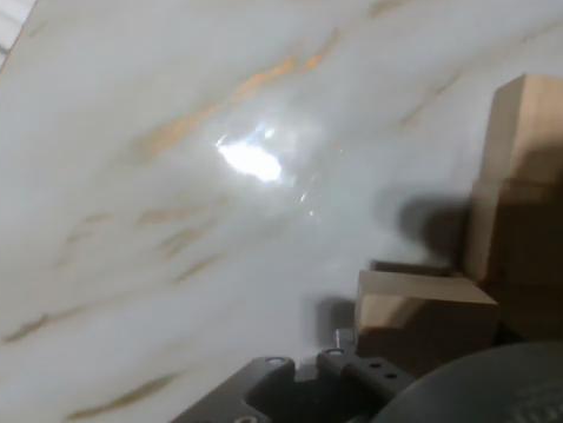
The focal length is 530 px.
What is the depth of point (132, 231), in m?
0.31
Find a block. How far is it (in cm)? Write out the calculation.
Location: (555, 114)
Edge pixels: (544, 183), (559, 78)
Size in the image = sqrt((559 - 544)^2 + (183 - 78)^2) = 106 px
Real size ≈ 5.0 cm
Depth = focal length * real size / size in the image = 530 * 5.0 / 106 = 25.0 cm
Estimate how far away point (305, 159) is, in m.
0.31
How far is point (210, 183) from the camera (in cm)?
30.8
